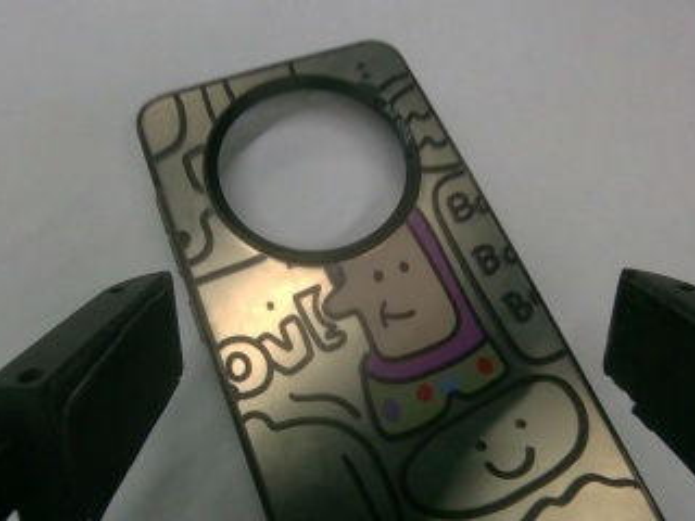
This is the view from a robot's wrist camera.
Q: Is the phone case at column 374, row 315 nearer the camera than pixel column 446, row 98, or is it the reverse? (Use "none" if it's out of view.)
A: the phone case at column 374, row 315
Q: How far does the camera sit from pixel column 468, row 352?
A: 11.1 centimeters
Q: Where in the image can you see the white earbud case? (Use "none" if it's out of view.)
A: none
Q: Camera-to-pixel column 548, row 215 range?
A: 14.1 centimeters
